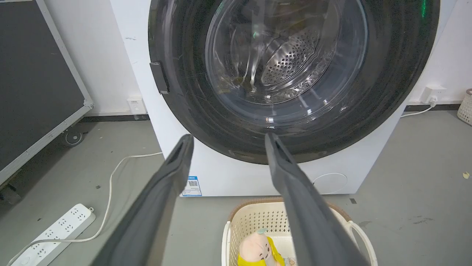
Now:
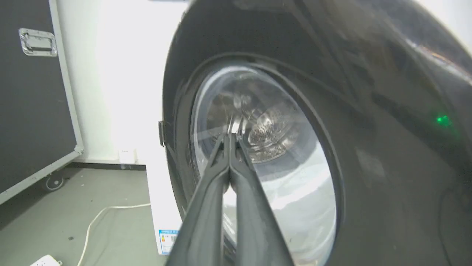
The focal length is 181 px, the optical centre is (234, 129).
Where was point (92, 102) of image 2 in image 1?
[88, 51]
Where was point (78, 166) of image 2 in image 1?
[92, 120]
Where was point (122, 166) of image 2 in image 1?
[135, 116]
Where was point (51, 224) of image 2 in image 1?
[78, 176]
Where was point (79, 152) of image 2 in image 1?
[89, 106]
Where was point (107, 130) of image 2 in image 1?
[111, 81]
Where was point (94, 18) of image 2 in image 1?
out of view
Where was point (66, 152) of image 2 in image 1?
[76, 108]
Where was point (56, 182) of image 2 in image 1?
[75, 137]
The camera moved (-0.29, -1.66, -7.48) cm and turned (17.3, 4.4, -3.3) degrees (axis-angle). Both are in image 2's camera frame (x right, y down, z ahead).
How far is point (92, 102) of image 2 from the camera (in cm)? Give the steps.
Same point in image 1: (88, 51)
Lens distortion: too large to triangulate
Depth ≈ 96.5 cm
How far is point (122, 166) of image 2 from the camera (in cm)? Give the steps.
Same point in image 1: (135, 116)
Lens distortion: small
Corrected for the turn = (135, 116) rotated by (-17.3, -4.4, 3.3) degrees = (113, 166)
Parallax in x = 113 − 122 = -9 px, too small to triangulate
Depth ≈ 111.2 cm
